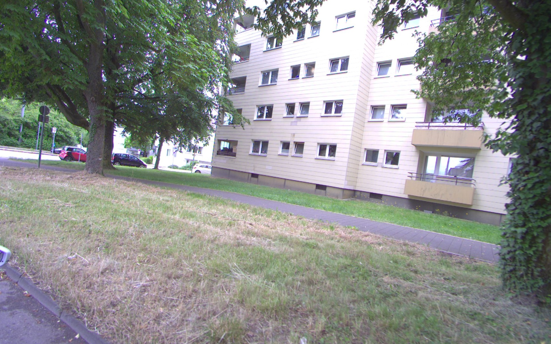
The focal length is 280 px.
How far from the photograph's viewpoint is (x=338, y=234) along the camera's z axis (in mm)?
6810

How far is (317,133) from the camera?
60.3ft

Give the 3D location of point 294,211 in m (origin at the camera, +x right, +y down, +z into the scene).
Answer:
(0.59, 1.04, 9.61)

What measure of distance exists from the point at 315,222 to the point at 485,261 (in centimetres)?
380

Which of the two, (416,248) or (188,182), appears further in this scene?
(188,182)

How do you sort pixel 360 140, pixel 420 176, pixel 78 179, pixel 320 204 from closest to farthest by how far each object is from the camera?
pixel 78 179 → pixel 320 204 → pixel 420 176 → pixel 360 140

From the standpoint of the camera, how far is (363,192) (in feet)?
58.0

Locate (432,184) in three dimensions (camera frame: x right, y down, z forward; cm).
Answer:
(797, 22, 1447)

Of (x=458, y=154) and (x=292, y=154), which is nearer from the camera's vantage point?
(x=458, y=154)

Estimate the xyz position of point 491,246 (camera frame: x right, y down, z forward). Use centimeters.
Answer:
(559, 169, 737)

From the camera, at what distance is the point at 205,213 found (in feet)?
22.7

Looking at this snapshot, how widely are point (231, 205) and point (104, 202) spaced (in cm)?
360

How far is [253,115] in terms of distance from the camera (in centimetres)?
2258

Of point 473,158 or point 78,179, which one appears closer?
point 78,179

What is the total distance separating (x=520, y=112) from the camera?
2907mm

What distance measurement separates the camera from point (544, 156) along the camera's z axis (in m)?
2.81

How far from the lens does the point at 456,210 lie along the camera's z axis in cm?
1437

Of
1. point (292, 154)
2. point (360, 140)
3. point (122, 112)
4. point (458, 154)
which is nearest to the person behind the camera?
point (458, 154)

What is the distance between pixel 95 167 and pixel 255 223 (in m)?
8.00

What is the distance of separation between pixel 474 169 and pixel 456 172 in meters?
0.89

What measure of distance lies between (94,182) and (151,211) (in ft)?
15.9

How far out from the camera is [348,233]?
6.90 m

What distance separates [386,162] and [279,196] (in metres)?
7.92
